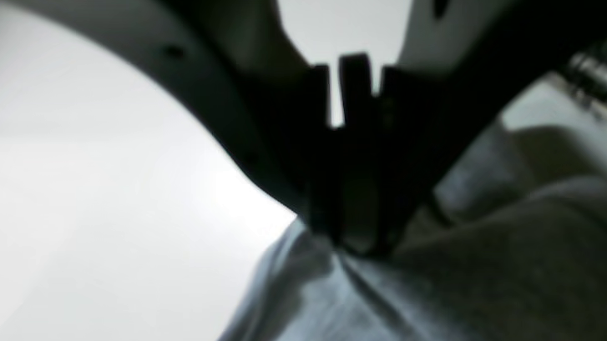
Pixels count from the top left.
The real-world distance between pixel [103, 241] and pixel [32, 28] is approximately 37 centimeters.
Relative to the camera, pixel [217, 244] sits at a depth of 32 centimeters.
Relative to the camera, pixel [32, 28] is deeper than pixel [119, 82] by 17 centimeters.
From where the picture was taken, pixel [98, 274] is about 41 centimeters away.
